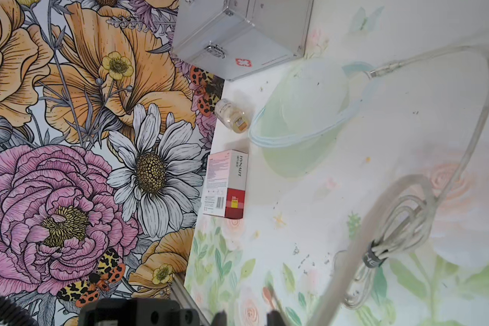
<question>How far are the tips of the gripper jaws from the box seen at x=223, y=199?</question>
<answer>Estimated at 42.8 cm.</answer>
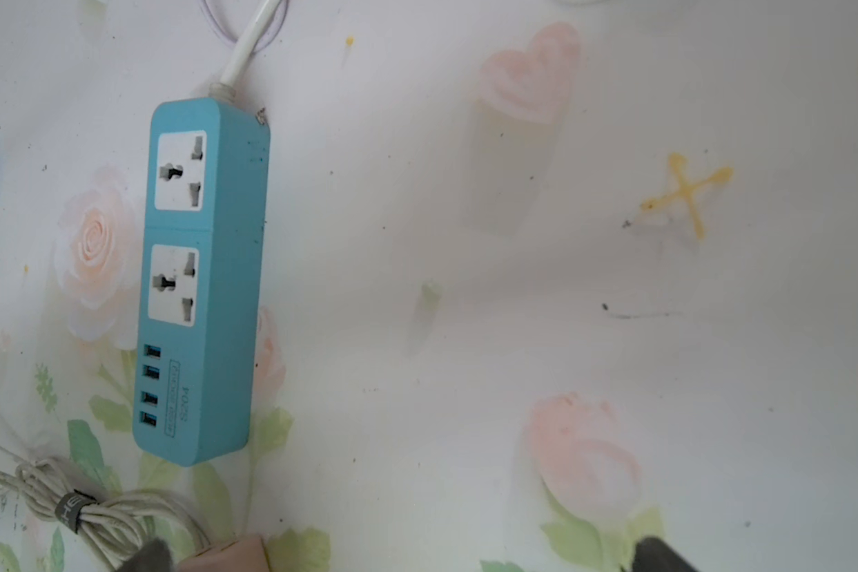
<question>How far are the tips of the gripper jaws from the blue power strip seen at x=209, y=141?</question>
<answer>Estimated at 18.4 cm.</answer>
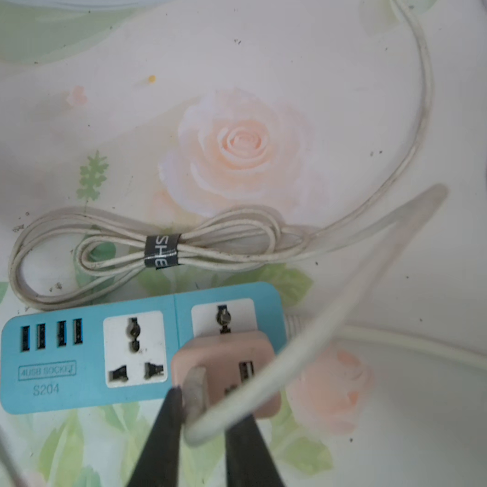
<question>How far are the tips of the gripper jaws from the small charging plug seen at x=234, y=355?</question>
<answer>Estimated at 2.3 cm.</answer>
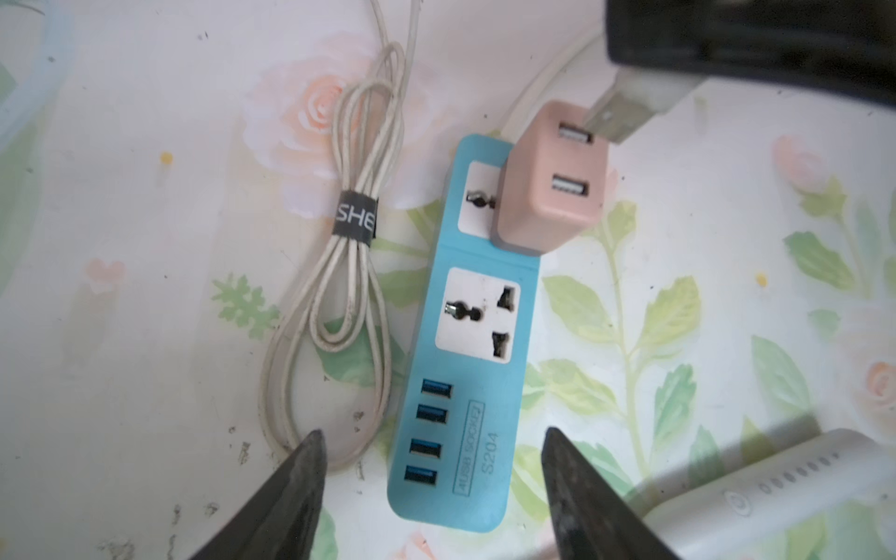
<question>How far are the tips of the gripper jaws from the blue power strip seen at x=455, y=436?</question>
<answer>Estimated at 3.6 cm.</answer>
